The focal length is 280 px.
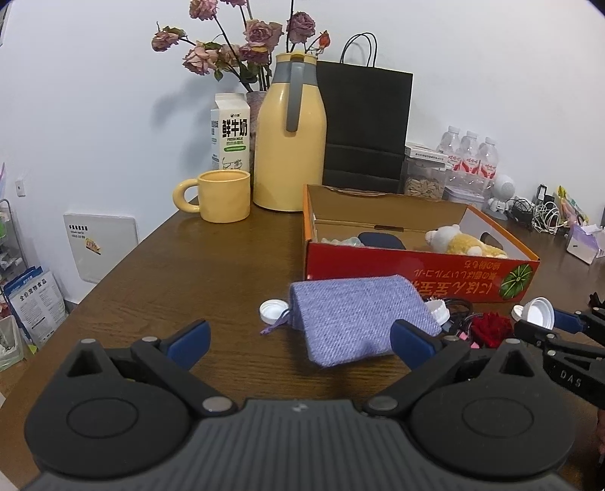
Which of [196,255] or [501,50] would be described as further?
[501,50]

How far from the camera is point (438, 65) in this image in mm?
576

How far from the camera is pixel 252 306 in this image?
0.952 feet

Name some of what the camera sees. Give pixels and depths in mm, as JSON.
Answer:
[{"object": "table", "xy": [189, 272], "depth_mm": 338}, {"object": "purple pouch", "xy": [356, 321], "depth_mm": 188}]

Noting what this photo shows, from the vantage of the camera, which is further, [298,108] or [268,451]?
[298,108]

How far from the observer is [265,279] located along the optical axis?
0.338m

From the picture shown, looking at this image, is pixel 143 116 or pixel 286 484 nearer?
pixel 286 484

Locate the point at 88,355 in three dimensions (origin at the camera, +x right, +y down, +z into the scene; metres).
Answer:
(-0.073, 0.035, 0.072)

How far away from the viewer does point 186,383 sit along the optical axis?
0.066 m

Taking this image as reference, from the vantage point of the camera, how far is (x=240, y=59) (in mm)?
519

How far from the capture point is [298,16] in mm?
418

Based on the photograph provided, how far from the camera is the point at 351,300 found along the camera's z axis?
0.659ft

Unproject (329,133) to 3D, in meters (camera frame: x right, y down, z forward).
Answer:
(0.067, -0.275, 0.608)

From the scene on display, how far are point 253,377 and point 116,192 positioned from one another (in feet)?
3.011

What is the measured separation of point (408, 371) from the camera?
22.2 cm

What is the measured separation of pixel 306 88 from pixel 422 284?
0.391 meters

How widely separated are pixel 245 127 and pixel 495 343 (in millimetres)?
591

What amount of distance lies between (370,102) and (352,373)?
56.7 cm
